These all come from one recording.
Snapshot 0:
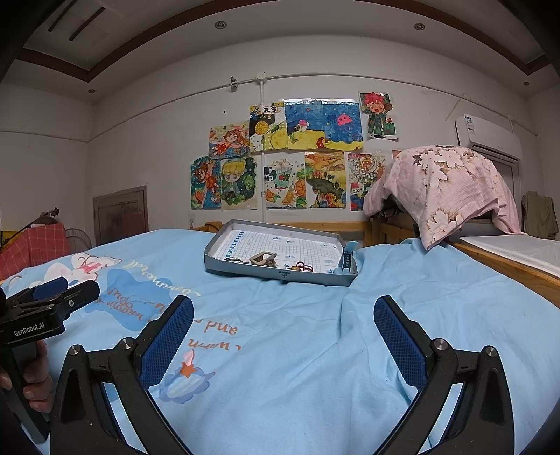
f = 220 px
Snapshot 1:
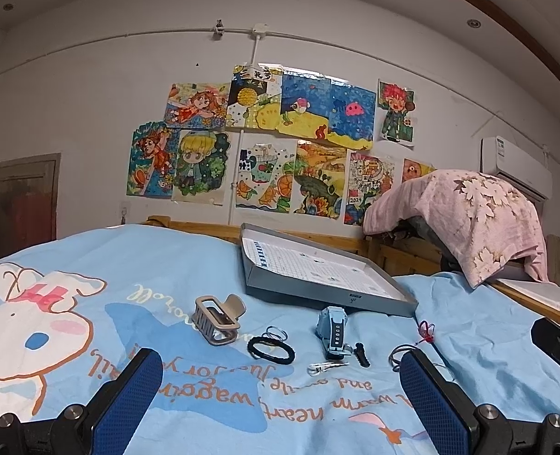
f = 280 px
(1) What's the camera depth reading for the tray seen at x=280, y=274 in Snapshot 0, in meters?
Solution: 0.457 m.
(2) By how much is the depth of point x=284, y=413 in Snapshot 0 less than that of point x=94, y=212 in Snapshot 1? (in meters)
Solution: 1.120 m.
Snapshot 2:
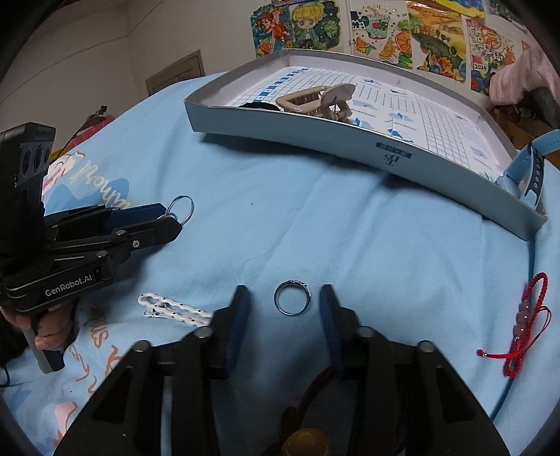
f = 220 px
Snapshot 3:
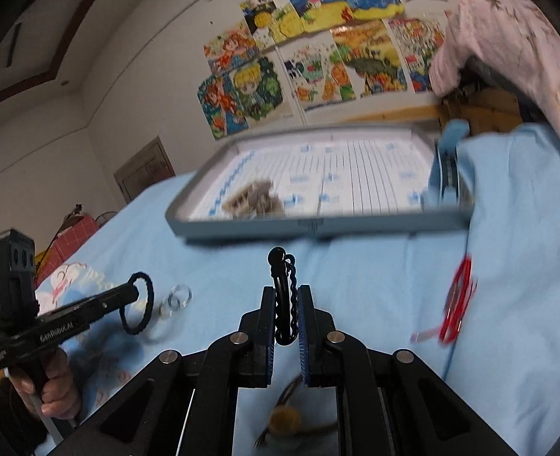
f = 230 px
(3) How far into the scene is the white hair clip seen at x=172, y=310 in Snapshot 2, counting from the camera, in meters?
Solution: 0.101 m.
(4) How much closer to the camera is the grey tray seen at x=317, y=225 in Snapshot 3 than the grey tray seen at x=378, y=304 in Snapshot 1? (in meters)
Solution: 0.266 m.
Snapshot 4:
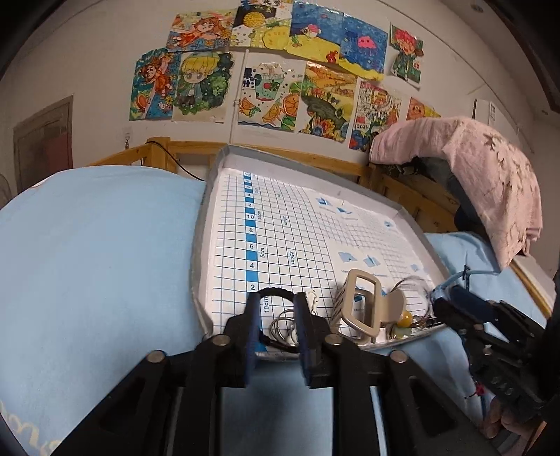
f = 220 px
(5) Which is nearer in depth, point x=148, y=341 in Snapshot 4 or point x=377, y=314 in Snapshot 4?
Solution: Point x=148, y=341 in Snapshot 4.
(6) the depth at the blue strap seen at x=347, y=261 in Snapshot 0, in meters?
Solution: 0.467 m.
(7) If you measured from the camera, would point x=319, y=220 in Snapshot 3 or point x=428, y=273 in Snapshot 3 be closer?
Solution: Point x=428, y=273 in Snapshot 3.
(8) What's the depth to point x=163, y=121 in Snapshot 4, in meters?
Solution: 0.787 m.
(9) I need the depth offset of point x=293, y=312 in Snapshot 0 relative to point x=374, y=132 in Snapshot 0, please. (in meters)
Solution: -0.877 m.
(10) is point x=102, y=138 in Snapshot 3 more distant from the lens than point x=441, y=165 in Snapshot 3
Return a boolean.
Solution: True
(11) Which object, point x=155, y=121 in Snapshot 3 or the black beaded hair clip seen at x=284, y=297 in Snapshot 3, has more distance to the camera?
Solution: Point x=155, y=121 in Snapshot 3.
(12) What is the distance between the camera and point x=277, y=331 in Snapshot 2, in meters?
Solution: 0.097 m.
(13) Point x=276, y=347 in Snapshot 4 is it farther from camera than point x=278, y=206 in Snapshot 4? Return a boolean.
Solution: False
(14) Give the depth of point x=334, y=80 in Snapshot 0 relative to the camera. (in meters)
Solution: 1.192 m.
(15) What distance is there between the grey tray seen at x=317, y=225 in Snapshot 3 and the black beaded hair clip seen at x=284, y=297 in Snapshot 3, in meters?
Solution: 0.106 m.
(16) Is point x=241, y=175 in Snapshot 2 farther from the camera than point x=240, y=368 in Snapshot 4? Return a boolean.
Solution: True
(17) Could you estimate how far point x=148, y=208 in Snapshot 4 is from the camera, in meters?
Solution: 0.166 m.
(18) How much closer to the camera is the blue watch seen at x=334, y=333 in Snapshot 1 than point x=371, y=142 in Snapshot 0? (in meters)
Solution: 0.863 m.
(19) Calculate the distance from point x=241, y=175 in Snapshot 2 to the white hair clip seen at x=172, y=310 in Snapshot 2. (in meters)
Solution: 0.108 m.
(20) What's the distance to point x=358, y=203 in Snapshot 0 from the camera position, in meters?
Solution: 1.303 m.
